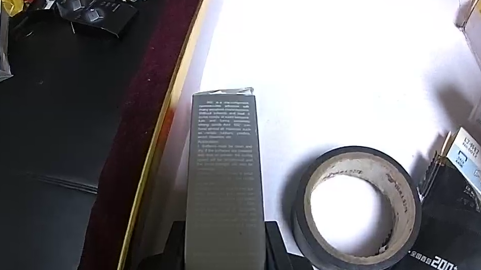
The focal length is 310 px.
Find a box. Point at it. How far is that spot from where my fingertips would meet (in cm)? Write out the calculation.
Where the fingertips would meet: pixel (224, 231), depth ≈ 13.1 cm
Box: pixel (225, 237), depth ≈ 10.0 cm
Forward = object depth − fingertip depth = 10.0 − 13.1 = -3.1 cm
Right of the fingertips ≈ 0.0 cm
Down from the fingertips ≈ -0.6 cm
Distance = √(forward² + right² + down²) = √((-3.1)² + 0.0² + (-0.6)²) = 3.2 cm
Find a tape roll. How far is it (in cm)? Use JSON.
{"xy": [366, 163], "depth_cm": 13.3}
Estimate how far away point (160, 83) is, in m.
0.18
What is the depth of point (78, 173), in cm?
52.5
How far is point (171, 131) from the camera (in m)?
0.13
